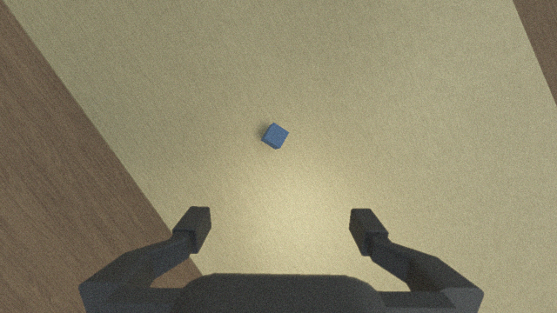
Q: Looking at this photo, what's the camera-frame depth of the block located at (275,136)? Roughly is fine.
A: about 33 cm
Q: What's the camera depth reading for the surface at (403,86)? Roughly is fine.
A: about 44 cm
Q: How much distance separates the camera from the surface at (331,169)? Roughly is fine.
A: about 39 cm
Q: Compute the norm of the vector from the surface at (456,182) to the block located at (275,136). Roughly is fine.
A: about 44 cm
